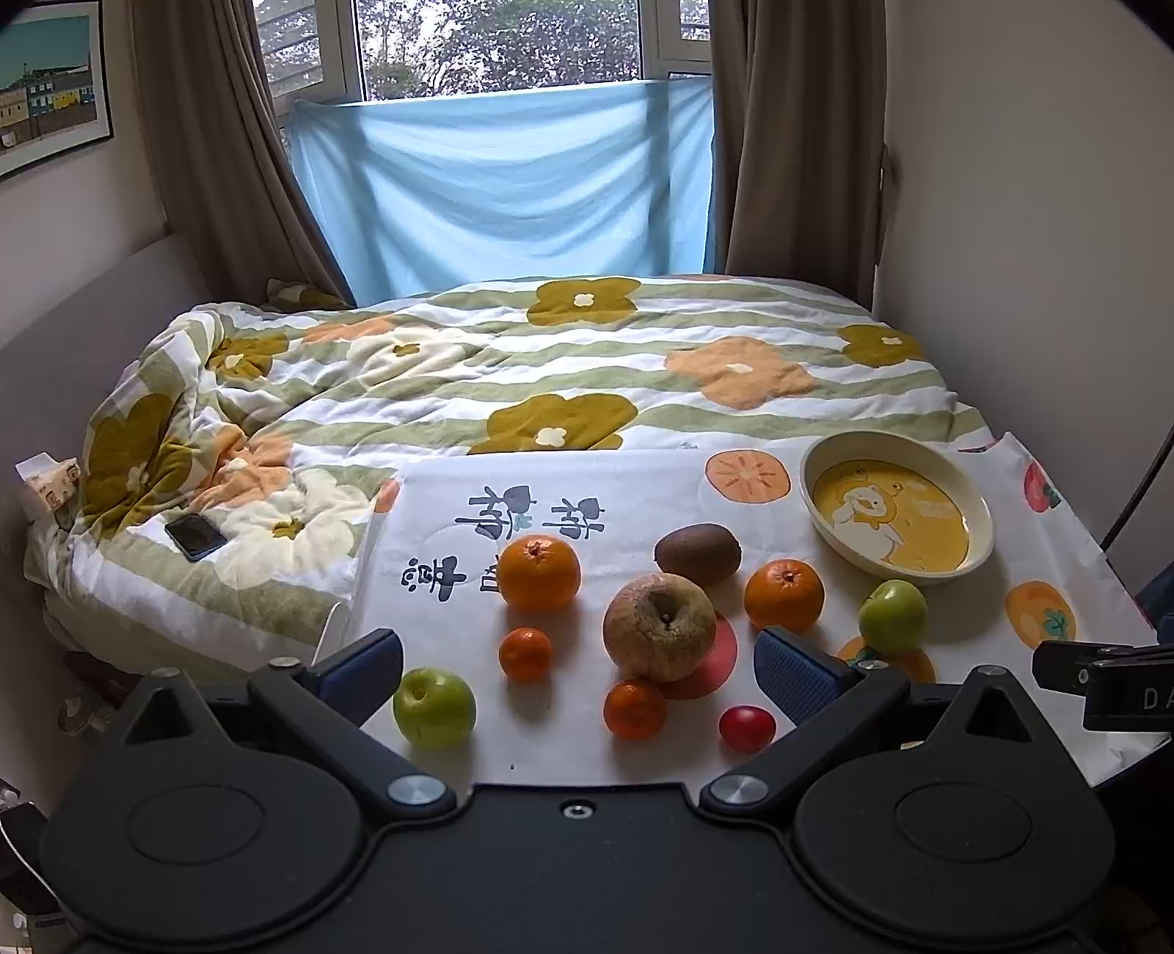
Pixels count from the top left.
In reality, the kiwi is 2.5 inches wide.
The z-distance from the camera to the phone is 30.4 inches.
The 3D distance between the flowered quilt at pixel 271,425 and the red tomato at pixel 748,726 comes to 42.0 inches.
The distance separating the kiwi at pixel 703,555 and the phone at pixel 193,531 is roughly 33.1 inches.
